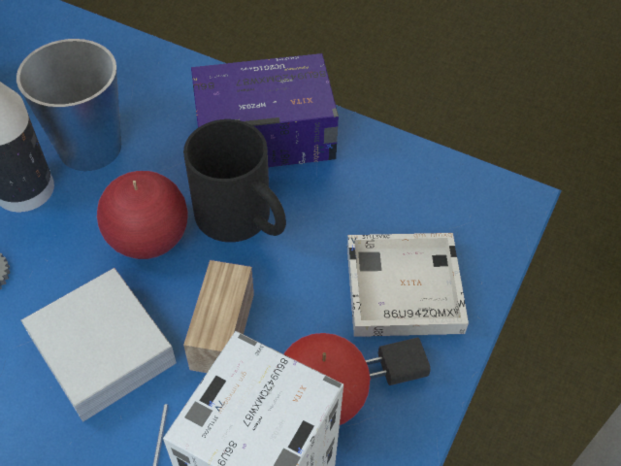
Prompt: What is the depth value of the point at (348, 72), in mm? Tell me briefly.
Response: It's about 1763 millimetres away.

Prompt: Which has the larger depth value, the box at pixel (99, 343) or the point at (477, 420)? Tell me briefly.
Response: Farther: the point at (477, 420)

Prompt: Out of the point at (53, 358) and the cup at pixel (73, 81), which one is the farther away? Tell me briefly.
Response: Farther: the cup at pixel (73, 81)

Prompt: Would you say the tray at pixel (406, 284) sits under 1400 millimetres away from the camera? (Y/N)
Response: Y

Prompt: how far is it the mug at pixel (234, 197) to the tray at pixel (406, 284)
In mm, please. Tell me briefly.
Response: I get 173 millimetres.

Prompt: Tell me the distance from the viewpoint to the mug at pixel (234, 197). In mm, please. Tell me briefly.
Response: Somewhere near 699 millimetres.

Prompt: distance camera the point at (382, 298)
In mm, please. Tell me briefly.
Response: Close to 714 millimetres.

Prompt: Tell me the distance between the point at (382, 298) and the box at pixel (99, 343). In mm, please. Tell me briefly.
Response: That's roughly 246 millimetres.

